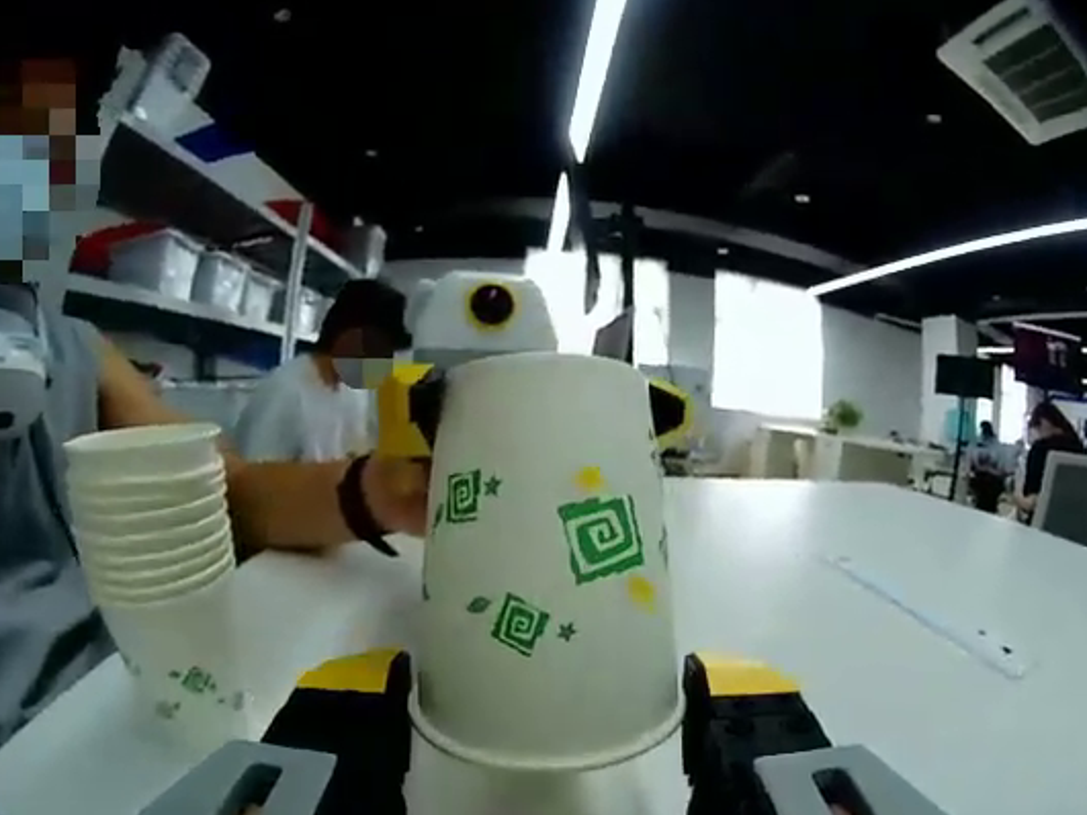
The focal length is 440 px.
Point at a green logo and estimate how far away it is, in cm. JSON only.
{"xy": [602, 531], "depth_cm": 8.2}
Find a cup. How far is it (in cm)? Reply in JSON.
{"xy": [547, 650], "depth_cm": 7.7}
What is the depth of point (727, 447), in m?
4.917
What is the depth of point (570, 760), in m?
0.073
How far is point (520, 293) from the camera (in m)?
0.217
